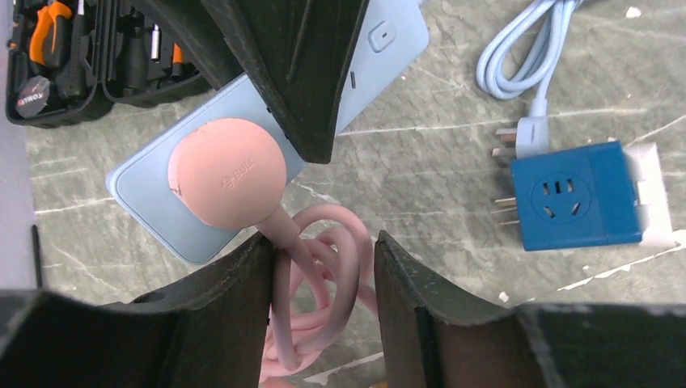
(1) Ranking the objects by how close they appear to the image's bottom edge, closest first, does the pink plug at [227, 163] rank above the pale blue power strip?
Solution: yes
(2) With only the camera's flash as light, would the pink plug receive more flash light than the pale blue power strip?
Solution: yes
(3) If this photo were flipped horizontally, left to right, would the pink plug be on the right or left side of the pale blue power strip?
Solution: right
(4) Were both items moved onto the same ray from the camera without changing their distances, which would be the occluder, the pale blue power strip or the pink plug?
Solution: the pink plug
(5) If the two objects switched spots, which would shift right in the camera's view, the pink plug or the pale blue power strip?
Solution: the pink plug
